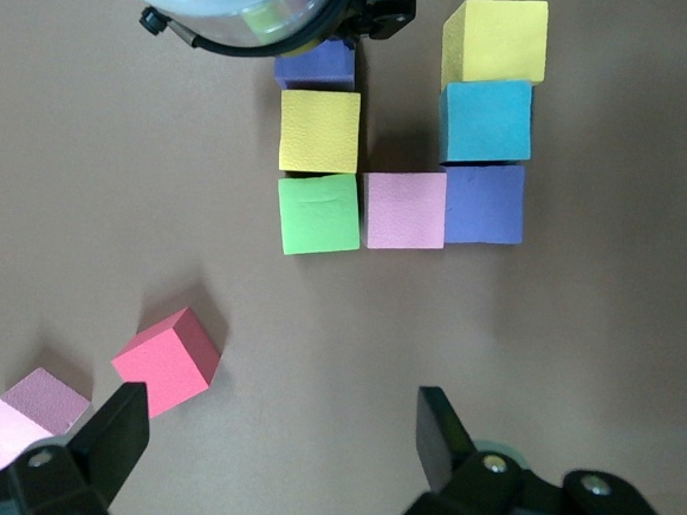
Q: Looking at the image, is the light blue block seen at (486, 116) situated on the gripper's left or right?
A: Right
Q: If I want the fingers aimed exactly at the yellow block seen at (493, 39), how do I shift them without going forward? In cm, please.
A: 14.6 centimetres right, 19.4 centimetres up
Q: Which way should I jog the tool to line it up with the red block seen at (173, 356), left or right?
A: Left
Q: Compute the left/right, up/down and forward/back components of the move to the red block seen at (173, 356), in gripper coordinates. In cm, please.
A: 10.4 centimetres left, 5.4 centimetres down, 20.5 centimetres forward
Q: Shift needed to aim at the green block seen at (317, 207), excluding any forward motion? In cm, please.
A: 1.4 centimetres right, 6.8 centimetres up
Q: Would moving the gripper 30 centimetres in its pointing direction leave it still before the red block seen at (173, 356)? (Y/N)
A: N
